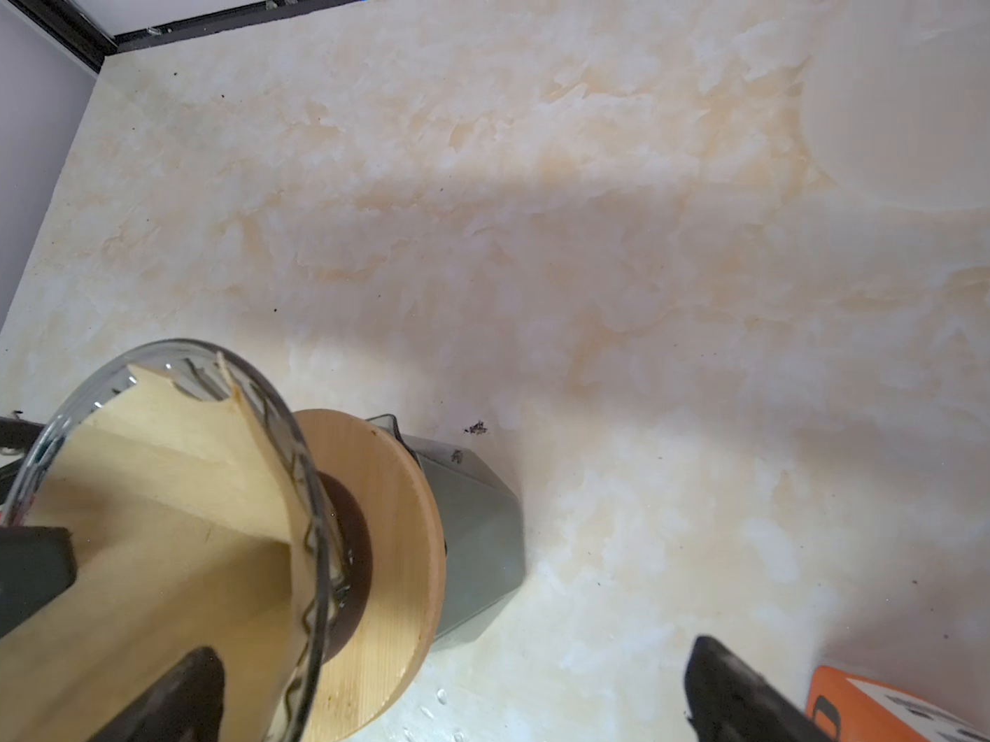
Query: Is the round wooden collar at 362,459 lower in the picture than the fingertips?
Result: no
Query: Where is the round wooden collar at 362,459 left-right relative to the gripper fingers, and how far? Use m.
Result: left: 0.028 m
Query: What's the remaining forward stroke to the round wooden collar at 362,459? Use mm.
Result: 70 mm
